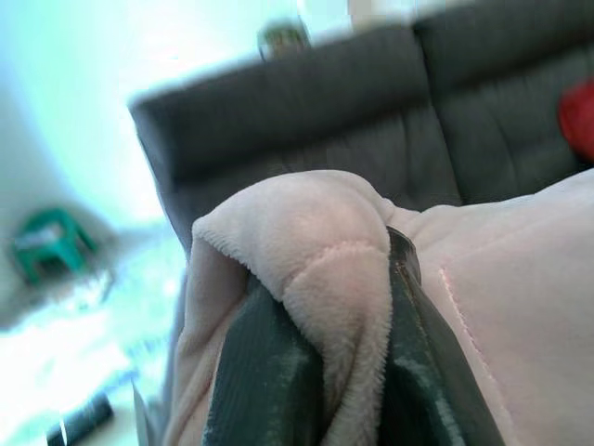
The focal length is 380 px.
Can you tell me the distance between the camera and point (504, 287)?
87 mm

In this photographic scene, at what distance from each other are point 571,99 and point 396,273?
1.11m

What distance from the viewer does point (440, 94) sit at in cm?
91.7

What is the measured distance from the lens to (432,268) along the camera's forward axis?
95 mm

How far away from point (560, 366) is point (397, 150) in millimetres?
852

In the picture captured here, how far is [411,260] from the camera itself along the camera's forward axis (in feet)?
0.23

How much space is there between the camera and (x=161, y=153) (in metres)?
0.83

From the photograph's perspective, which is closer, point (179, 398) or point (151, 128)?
point (179, 398)

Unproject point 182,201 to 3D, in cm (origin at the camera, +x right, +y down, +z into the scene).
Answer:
(-26.5, -4.5, 84.7)

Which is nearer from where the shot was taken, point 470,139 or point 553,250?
point 553,250

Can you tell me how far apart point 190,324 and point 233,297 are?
0.056 ft

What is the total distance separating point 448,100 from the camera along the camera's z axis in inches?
36.21

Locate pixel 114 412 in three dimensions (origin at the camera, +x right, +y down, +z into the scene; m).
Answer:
(-0.406, 0.417, 0.820)

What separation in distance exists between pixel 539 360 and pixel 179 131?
84.2 centimetres

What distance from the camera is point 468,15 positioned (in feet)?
2.90

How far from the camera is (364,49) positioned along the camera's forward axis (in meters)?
0.85

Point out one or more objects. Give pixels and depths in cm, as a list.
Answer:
- pink fabric (340, 287): 5.6 cm
